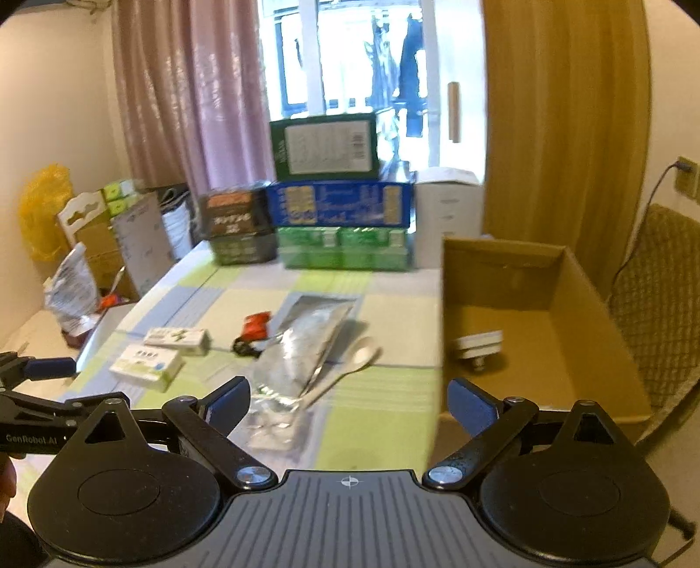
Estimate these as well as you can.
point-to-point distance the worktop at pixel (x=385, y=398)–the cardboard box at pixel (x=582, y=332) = 29 centimetres.
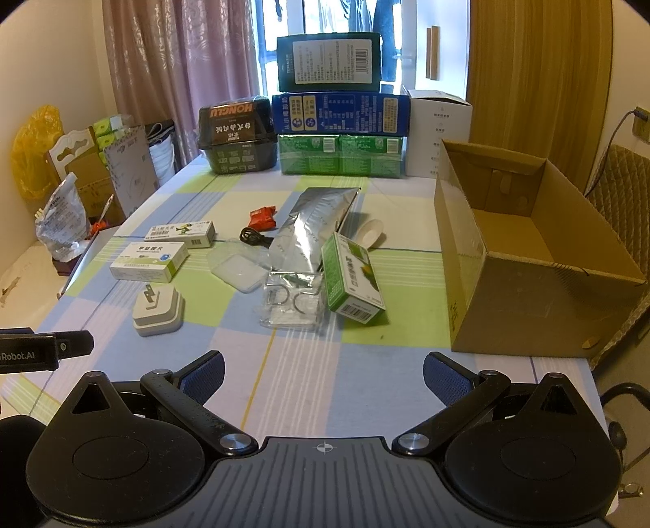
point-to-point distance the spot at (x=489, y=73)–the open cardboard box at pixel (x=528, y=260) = 68 centimetres.
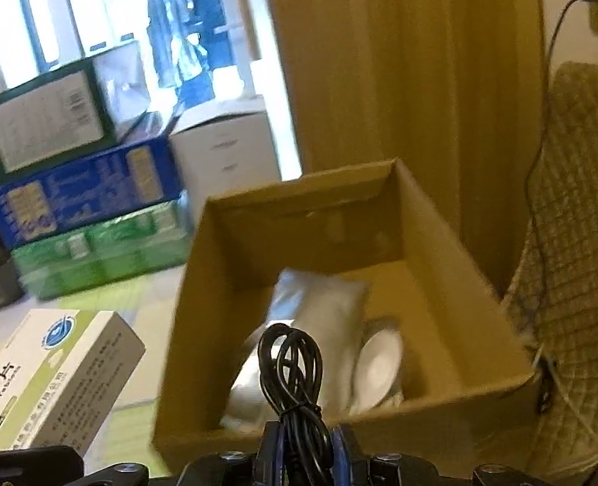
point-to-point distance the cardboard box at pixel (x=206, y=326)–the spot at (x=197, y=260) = 6 centimetres.
